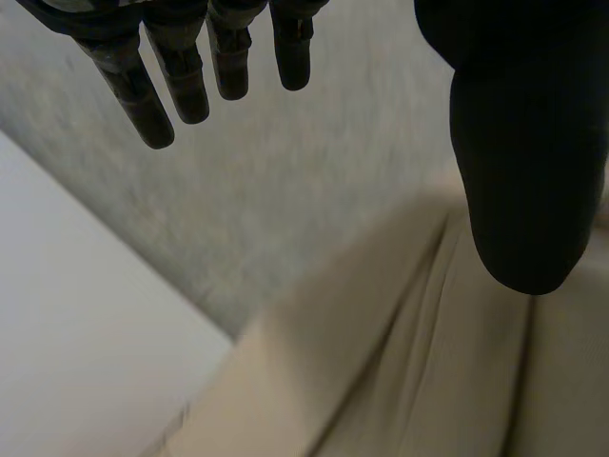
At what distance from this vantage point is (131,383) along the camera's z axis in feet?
1.53

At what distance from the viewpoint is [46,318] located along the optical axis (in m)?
0.45

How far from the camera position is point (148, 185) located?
1.664 feet

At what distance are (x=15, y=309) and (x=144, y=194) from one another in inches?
7.92

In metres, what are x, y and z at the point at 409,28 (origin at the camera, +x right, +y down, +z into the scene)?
(0.139, -0.272, 0.496)

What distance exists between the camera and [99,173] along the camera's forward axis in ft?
1.63

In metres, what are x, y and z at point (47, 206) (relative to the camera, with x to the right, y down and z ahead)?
(-0.325, -0.032, 0.465)

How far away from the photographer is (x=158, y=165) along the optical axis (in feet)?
1.65

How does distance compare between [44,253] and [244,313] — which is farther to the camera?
[244,313]

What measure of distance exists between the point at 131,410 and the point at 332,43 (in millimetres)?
537

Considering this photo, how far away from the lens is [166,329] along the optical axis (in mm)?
481

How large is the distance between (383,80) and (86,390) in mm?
552

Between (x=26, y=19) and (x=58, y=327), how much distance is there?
374 millimetres

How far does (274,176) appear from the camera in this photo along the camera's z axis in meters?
0.52

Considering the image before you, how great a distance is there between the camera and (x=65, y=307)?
45.2 centimetres

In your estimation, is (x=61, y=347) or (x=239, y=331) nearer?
(x=61, y=347)
